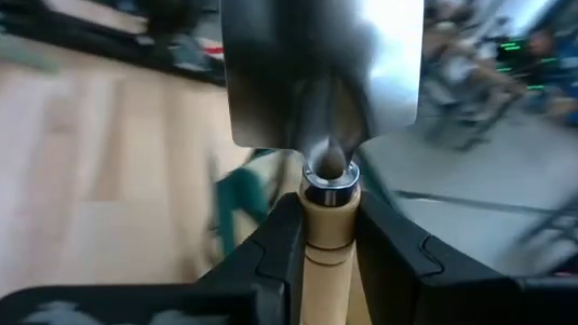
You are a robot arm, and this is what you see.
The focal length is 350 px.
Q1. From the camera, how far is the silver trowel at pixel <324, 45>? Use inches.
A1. I'd estimate 3 inches.

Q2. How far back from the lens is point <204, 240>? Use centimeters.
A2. Depth: 38 centimeters.

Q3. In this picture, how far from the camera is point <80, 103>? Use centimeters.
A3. I'd say 44 centimeters.

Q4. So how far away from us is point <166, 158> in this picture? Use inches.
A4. The camera is 17 inches from point <166, 158>.

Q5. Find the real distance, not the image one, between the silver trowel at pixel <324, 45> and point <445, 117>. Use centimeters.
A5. I get 384 centimeters.

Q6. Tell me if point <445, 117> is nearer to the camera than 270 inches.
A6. yes

